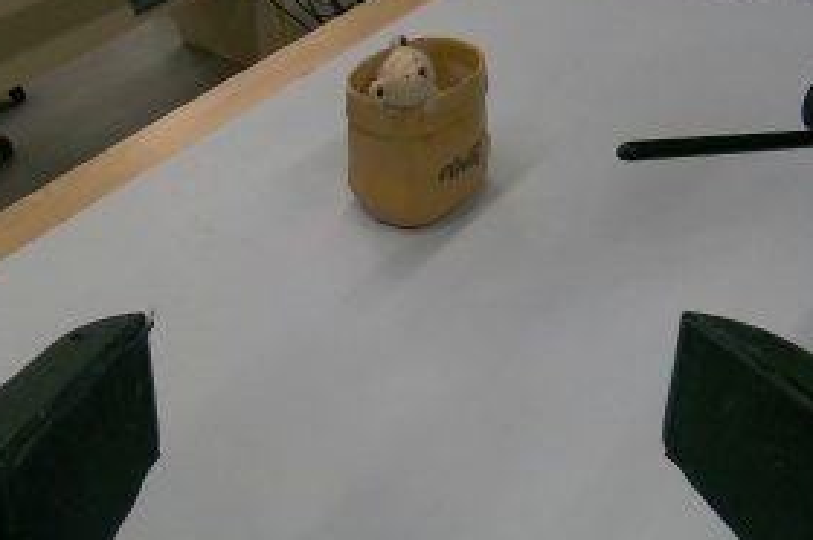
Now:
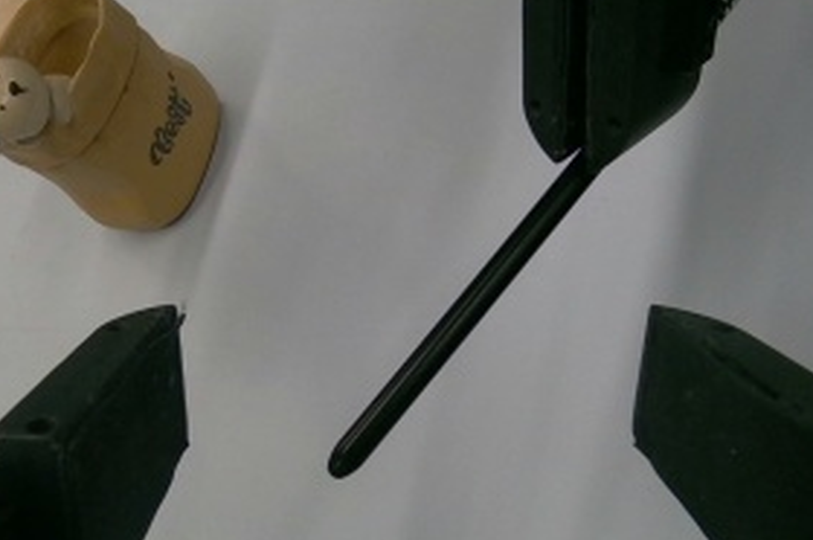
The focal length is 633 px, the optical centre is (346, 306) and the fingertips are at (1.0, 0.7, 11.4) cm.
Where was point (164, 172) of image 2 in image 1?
[434, 191]
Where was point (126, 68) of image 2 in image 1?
[470, 109]
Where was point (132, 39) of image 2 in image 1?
[481, 97]
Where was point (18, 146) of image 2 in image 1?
[380, 107]
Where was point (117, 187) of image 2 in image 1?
[400, 179]
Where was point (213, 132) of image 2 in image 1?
[473, 190]
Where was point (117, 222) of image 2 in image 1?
[376, 202]
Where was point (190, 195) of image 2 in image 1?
[433, 218]
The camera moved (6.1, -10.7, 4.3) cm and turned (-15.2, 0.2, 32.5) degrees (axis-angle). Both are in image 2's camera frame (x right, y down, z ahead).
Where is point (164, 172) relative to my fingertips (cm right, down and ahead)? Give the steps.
In image 1: (434, 191)
Lens distortion: small
Without the rotation = (434, 191) rotated by (15.2, -0.2, -32.5) degrees = (308, -19)
Disparity in y = -19 - 172 = -191 px
Pixels from centre = -19 - 306 = -325 px
Depth = (focal length * move down - pixels from centre * move ahead) / disparity = (633 * (-10.7) - (-325) * 4.3) / (-191) = (-6773.1 - (-1397.5)) / (-191) = -5375.6 / (-191) = 28.1 cm
Right of the camera = (x - centre x) * depth / focal length = (164 - 346) * 28.1 / 633 = -8.1 cm
Down from the camera = (y - centre y) * depth / focal length = (172 - 306) * 28.1 / 633 = -5.9 cm
From the fingertips = (right, down, depth) - fingertips = (-8.1, -5.9, 28.1) - (1.0, 0.7, 11.4) = (-9.1, -6.6, 16.7) cm
Would the fingertips close on that exact spot? no
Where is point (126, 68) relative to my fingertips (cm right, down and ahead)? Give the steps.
In image 1: (470, 109)
Lens distortion: small
Without the rotation = (470, 109) rotated by (15.2, -0.2, -32.5) degrees = (291, -131)
Disparity in y = -131 - 68 = -199 px
Pixels from centre = -131 - 306 = -437 px
Depth = (focal length * move down - pixels from centre * move ahead) / disparity = (633 * (-10.7) - (-437) * 4.3) / (-199) = (-6773.1 - (-1879.1)) / (-199) = -4894 / (-199) = 24.6 cm
Right of the camera ~ -8.6 cm
Down from the camera ~ -9.4 cm
From the fingertips = (right, down, depth) - fingertips = (-8.6, -9.4, 24.6) - (1.0, 0.7, 11.4) = (-9.6, -10.1, 13.2) cm
Would the fingertips close on that exact spot? no
